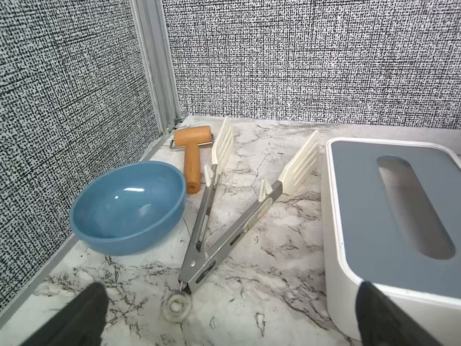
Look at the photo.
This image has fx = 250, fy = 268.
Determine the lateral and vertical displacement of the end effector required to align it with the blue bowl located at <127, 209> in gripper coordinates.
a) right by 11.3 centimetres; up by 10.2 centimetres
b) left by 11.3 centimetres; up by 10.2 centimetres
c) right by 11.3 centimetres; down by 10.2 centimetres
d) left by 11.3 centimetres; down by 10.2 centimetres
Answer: d
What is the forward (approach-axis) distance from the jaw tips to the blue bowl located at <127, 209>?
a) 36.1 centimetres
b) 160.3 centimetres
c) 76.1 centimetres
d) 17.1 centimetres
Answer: d
